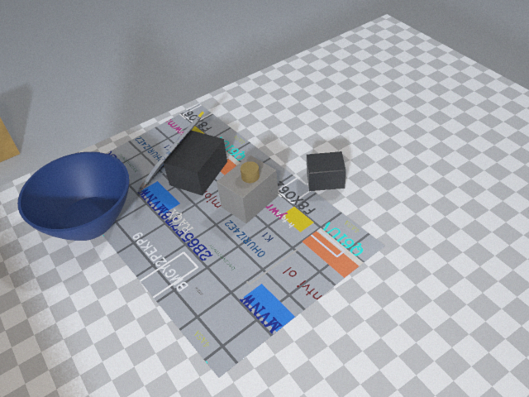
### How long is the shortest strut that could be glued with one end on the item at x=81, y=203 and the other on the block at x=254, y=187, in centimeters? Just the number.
11.4

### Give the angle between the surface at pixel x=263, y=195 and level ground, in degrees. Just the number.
90

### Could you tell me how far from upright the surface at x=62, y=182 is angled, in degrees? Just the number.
30

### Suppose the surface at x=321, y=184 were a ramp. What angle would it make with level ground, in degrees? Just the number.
90

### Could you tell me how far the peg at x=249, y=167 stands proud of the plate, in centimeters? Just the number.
1.6

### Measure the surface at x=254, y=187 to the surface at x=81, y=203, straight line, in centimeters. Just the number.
25.5

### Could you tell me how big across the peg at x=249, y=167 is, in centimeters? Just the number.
2.4

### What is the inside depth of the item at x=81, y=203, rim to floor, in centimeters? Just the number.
5.6

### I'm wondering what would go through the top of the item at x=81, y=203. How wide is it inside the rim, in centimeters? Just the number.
13.7

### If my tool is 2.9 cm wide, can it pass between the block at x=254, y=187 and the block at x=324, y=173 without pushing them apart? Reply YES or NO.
YES.

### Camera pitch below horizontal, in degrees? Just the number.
47

